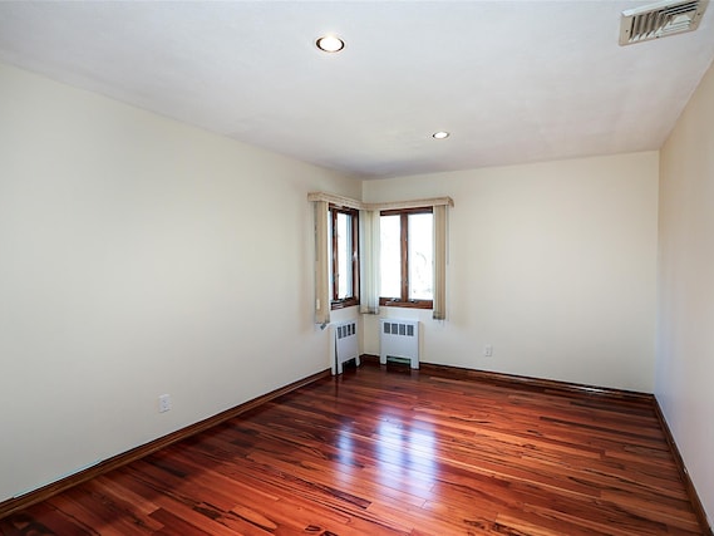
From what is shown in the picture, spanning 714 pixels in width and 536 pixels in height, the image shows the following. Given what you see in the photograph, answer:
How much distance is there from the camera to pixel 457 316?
5064 millimetres

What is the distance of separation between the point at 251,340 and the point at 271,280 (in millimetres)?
619

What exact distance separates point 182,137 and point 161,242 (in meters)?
0.83

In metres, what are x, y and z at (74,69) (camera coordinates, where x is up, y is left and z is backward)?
(1.09, 1.55, -2.29)

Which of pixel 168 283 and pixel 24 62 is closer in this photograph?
pixel 24 62

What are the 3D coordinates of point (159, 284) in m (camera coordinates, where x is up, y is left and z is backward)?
(-0.12, 1.45, -3.08)

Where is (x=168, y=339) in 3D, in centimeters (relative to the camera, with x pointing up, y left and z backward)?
(-54, 143, -317)

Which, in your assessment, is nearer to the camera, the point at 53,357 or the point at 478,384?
the point at 53,357

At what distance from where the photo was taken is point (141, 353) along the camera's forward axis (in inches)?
117

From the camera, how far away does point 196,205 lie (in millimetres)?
3349

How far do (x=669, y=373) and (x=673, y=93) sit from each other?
2069 millimetres

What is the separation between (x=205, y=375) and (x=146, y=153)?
1.79 metres

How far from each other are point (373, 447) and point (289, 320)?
1.71 m

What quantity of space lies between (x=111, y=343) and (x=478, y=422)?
9.59ft

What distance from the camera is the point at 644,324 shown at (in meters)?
4.12

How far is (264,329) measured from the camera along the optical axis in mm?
4074

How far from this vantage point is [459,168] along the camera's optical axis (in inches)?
191

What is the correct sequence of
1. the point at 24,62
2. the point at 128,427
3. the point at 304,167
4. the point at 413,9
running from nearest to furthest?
the point at 413,9 → the point at 24,62 → the point at 128,427 → the point at 304,167

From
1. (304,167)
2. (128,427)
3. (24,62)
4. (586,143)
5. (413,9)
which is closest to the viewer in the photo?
(413,9)

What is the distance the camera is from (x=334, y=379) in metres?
4.87

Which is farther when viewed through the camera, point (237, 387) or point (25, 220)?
point (237, 387)

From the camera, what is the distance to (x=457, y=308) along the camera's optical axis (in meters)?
5.06

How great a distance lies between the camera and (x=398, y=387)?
459cm
